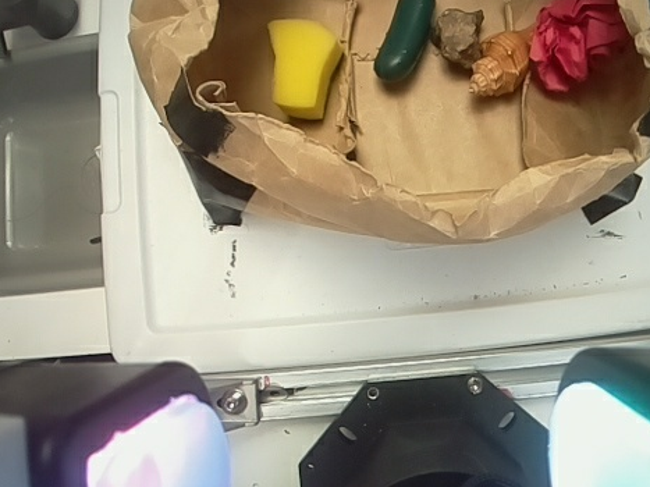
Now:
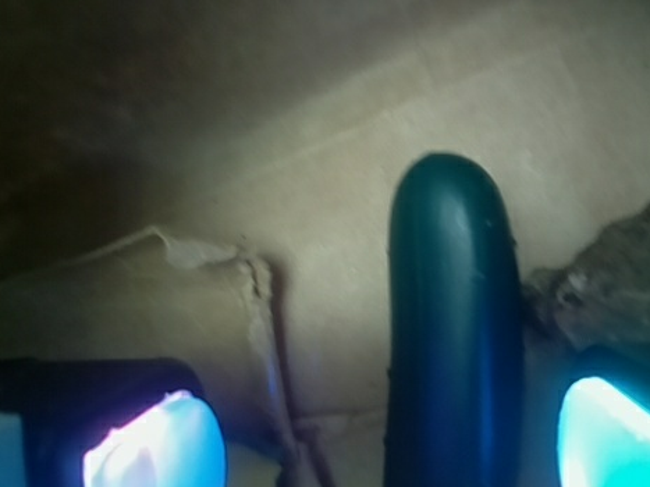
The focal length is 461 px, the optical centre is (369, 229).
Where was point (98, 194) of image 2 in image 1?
out of view
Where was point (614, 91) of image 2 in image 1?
out of view
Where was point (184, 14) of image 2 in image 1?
out of view
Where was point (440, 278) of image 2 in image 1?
[410, 5]
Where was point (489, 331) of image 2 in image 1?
[419, 21]
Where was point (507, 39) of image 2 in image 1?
out of view
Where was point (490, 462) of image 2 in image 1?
[408, 53]
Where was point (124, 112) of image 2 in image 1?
out of view
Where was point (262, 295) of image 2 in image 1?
[353, 7]
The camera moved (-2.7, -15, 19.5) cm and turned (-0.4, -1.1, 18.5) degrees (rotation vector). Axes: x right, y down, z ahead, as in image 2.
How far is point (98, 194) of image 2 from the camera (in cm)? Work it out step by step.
In image 1: out of view, so can't triangulate
Depth ≈ 10.5 cm
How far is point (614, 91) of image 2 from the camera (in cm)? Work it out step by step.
In image 1: out of view, so can't triangulate
Depth ≈ 10.1 cm
